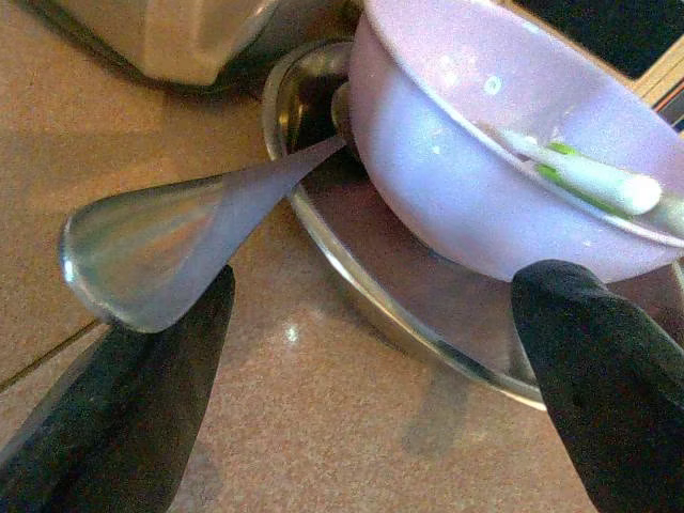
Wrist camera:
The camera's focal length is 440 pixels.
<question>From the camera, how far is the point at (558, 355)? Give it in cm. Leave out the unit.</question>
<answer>7.9</answer>
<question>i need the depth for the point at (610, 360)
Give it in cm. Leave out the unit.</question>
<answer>6.7</answer>
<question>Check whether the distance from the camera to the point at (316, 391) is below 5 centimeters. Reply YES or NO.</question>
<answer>NO</answer>
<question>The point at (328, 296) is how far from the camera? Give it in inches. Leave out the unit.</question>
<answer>5.4</answer>
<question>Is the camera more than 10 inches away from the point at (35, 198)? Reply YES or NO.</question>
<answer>NO</answer>
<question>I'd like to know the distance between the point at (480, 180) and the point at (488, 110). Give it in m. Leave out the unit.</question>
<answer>0.114</answer>
